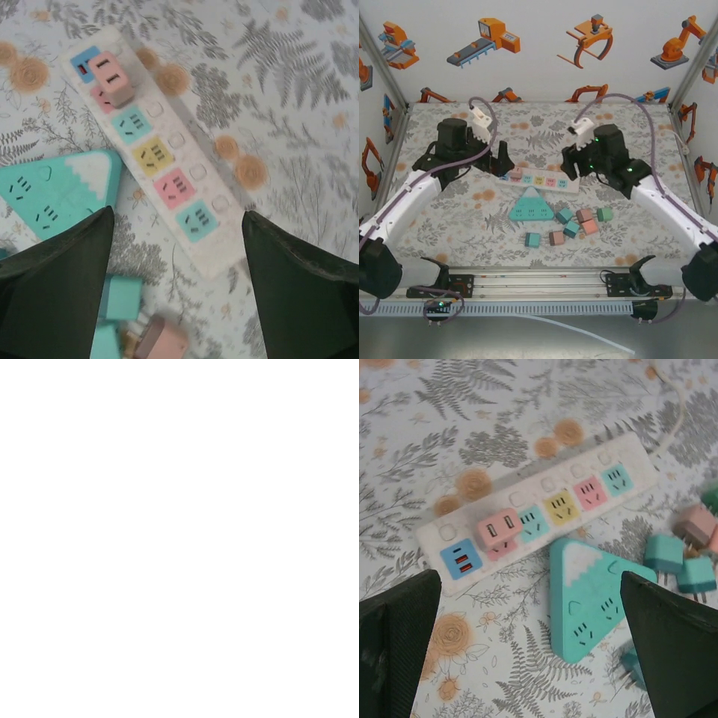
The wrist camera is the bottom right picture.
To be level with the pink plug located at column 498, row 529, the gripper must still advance 10.0 cm.
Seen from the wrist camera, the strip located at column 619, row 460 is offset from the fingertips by 11.1 cm right.
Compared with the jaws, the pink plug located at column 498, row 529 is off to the left.
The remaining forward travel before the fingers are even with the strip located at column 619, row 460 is 23.0 cm.
